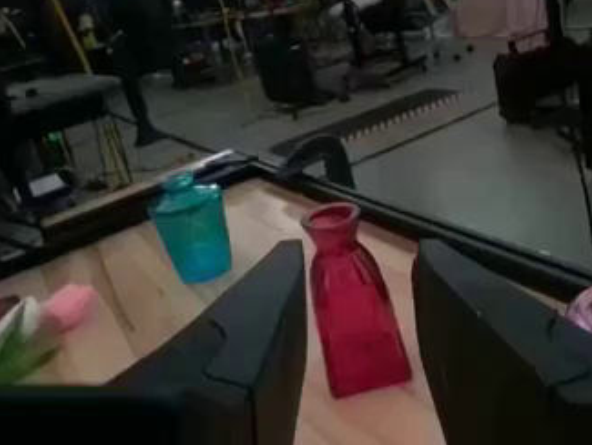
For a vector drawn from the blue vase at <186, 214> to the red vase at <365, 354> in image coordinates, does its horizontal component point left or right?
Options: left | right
right

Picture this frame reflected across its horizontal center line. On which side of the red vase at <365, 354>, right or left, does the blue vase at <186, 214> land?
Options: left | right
left

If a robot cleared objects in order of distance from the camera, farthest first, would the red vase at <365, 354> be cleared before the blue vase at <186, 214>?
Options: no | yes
no

